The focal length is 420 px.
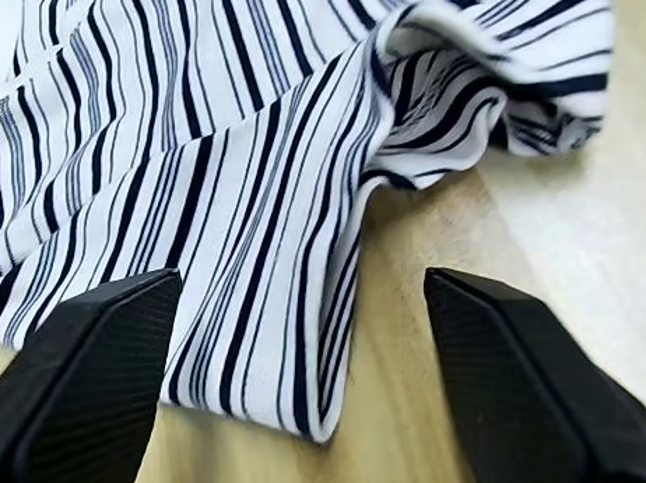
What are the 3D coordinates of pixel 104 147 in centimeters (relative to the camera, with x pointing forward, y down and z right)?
(15.6, -3.5, -8.1)

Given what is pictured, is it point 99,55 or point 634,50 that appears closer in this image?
point 634,50

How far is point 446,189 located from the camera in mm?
104

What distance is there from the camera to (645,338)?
0.259ft

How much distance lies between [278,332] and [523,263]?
57 mm

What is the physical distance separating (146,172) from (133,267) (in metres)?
0.033

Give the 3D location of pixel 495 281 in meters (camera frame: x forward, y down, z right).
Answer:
(0.084, 0.008, 0.034)

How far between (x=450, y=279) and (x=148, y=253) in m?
0.091

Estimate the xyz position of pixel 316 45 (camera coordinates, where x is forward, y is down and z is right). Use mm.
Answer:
(130, -59, -2)

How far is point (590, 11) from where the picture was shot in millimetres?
91

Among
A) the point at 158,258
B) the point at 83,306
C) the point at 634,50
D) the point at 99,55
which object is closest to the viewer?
the point at 83,306

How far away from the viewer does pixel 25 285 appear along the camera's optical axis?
14.9 centimetres

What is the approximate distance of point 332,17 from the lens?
0.130 meters

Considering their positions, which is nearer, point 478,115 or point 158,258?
point 478,115

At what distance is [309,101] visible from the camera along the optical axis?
0.119 meters

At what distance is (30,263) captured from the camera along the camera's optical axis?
15.1 centimetres

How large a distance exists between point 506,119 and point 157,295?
8.6 centimetres

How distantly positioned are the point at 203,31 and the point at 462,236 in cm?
12.1

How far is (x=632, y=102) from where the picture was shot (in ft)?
0.303

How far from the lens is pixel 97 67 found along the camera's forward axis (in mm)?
174

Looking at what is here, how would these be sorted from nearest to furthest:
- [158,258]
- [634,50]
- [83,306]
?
[83,306], [634,50], [158,258]

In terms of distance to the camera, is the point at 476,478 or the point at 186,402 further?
the point at 186,402
